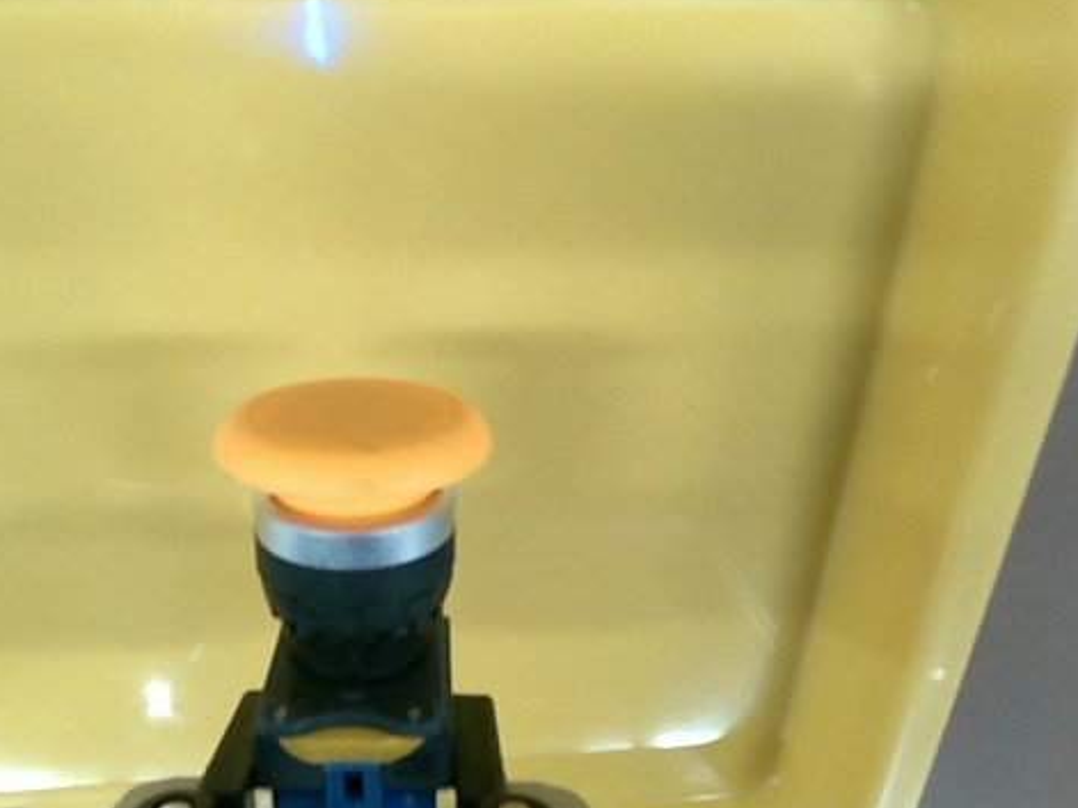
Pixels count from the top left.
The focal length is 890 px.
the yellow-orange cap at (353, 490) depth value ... 5 inches
